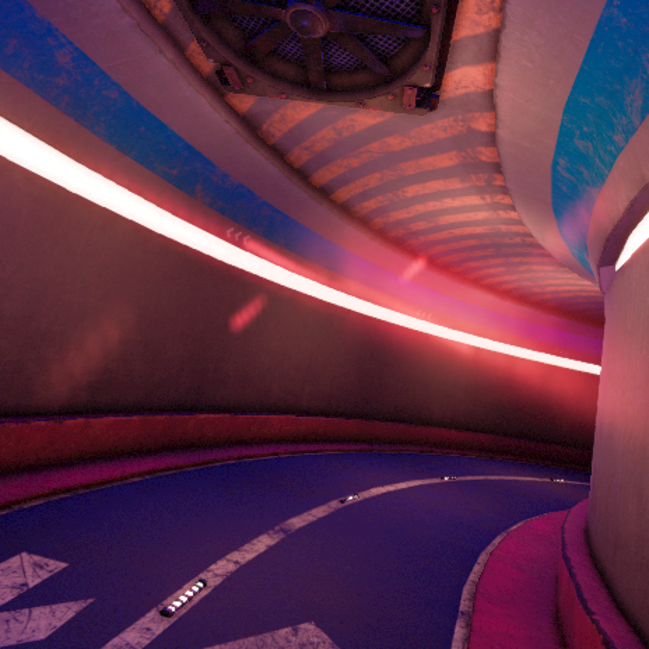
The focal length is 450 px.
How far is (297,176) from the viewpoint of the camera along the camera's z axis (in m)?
17.5

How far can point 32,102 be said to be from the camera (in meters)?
10.7

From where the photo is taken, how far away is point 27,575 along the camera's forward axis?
8084mm

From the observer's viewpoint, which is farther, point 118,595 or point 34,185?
point 34,185

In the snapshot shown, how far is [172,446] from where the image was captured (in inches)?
691

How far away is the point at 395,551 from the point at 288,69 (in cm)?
1268

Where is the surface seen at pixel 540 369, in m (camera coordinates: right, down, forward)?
(17.97, 3.65, 36.84)

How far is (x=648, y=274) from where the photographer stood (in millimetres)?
7790

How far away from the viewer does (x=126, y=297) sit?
15294 mm

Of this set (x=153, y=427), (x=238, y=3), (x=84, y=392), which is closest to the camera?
(x=238, y=3)

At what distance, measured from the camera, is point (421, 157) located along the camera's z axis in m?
15.3

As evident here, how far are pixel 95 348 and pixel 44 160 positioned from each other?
18.9 ft

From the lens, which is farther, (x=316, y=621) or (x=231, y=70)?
(x=231, y=70)

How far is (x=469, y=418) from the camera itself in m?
34.2

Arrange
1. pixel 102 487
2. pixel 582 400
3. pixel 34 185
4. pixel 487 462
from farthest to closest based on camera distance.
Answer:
pixel 582 400 > pixel 487 462 > pixel 102 487 > pixel 34 185

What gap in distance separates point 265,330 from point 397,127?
1179 cm

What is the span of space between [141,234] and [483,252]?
17.9m

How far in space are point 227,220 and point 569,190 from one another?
40.9 feet

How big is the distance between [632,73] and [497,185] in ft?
29.6

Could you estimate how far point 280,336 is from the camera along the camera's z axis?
75.5 ft

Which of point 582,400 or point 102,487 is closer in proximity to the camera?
point 102,487

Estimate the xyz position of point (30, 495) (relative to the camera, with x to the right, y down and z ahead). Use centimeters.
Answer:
(-675, 388, 1097)

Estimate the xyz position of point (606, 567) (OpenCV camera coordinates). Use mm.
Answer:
(5290, 4501, 8573)
